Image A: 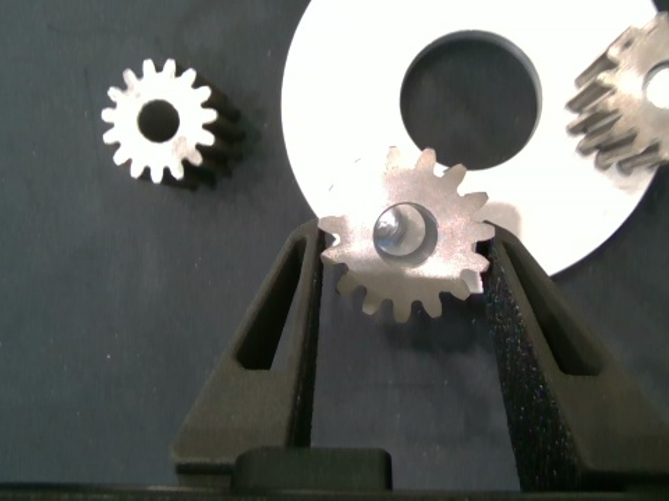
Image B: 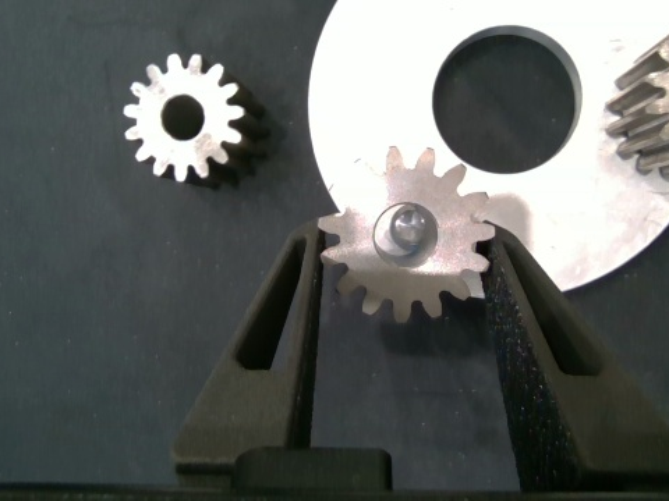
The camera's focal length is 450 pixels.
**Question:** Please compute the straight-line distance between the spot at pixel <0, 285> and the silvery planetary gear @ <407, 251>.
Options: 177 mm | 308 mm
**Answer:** 177 mm

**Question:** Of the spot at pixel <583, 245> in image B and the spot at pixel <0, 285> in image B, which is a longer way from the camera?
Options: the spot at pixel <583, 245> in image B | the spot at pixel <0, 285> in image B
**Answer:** the spot at pixel <0, 285> in image B

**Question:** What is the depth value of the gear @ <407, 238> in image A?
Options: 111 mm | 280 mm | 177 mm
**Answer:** 111 mm

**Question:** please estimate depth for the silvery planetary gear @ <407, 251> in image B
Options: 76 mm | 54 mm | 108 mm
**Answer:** 108 mm

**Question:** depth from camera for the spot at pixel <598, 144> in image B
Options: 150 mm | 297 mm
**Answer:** 150 mm

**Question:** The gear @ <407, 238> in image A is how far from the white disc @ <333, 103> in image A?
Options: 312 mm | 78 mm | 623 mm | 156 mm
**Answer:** 78 mm

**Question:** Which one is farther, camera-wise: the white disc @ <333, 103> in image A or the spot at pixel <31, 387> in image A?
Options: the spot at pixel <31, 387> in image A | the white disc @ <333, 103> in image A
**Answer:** the spot at pixel <31, 387> in image A

